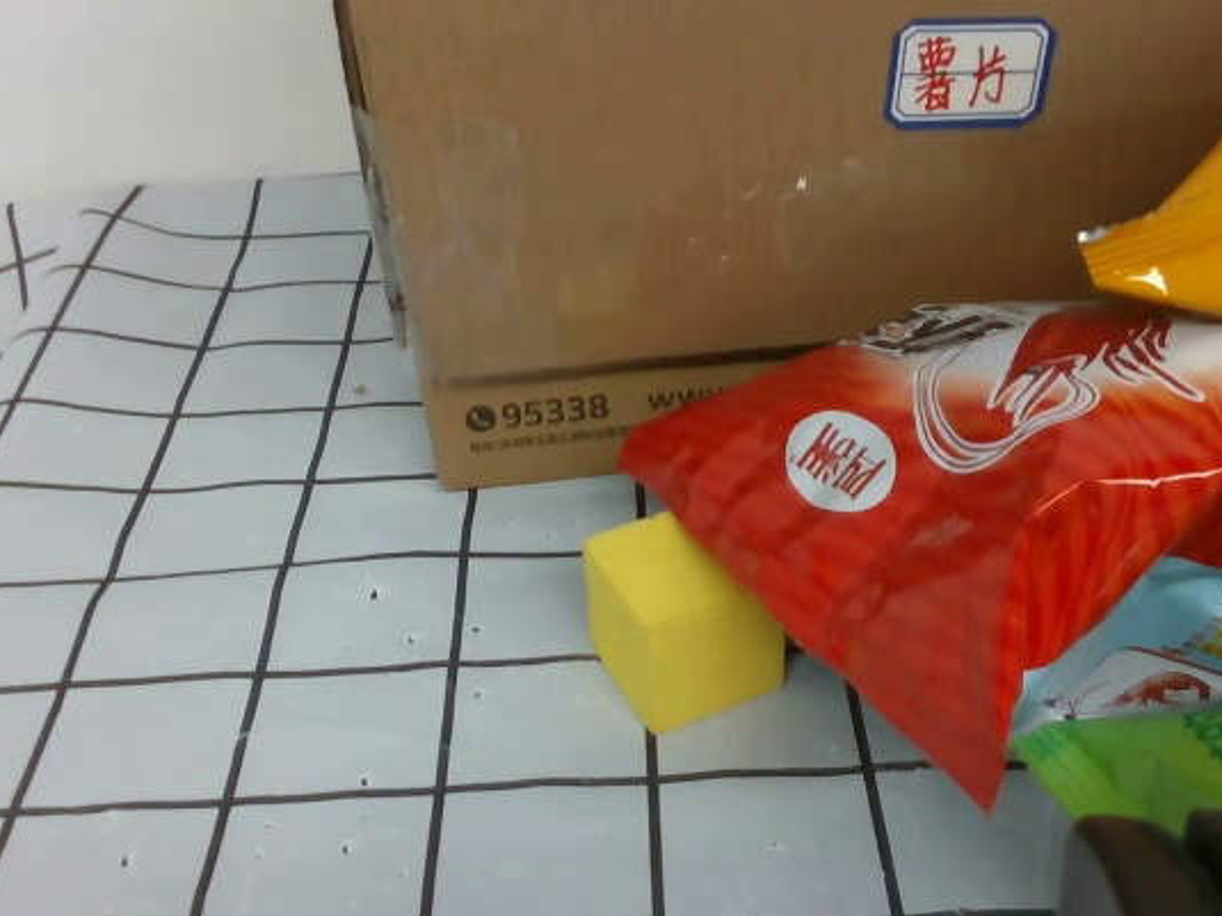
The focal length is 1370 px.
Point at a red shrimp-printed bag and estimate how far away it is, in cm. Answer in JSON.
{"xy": [997, 505], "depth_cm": 23.4}
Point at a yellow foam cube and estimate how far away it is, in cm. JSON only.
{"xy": [681, 620], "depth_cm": 28.7}
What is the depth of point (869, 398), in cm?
28.0
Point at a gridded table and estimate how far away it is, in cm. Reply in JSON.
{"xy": [177, 688], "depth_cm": 32.8}
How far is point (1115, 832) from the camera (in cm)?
10.6
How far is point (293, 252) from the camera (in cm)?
50.9
